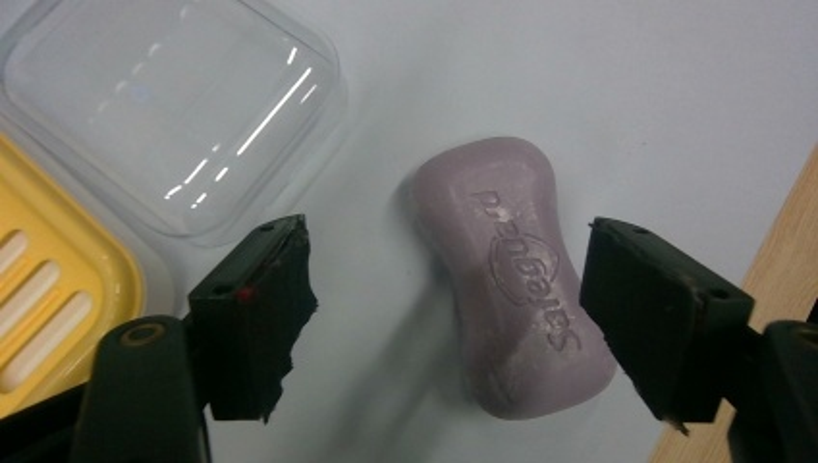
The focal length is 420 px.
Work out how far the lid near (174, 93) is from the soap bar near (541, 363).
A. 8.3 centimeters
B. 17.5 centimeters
B. 17.5 centimeters
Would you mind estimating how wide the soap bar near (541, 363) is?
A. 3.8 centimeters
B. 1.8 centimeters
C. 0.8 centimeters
A. 3.8 centimeters
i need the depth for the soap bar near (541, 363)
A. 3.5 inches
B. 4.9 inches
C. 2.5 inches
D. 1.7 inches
B. 4.9 inches
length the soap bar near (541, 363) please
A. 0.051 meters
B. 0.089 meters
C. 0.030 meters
B. 0.089 meters
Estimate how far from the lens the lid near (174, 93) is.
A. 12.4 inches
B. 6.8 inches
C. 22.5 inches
B. 6.8 inches
